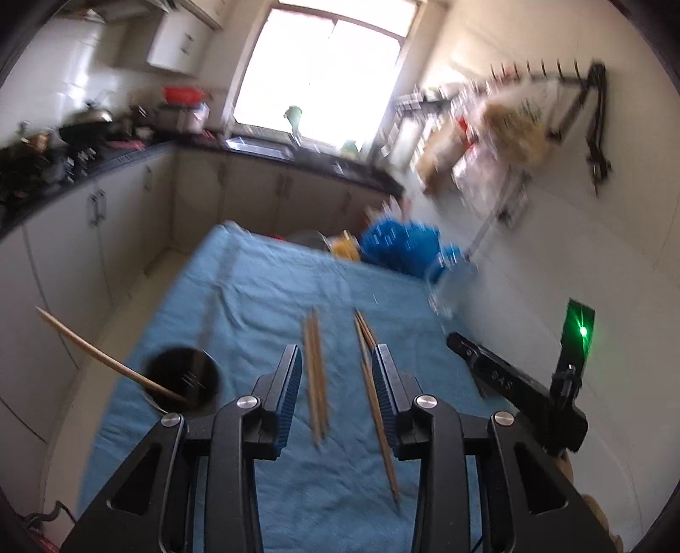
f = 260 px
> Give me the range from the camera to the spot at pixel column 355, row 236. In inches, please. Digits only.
65.1
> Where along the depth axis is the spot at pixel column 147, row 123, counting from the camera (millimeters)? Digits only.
1125
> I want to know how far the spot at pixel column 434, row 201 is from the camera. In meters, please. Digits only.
1.147
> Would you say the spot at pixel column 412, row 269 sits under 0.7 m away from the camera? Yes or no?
No
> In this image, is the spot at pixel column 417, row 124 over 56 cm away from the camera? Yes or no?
Yes
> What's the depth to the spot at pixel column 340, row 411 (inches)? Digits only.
13.3
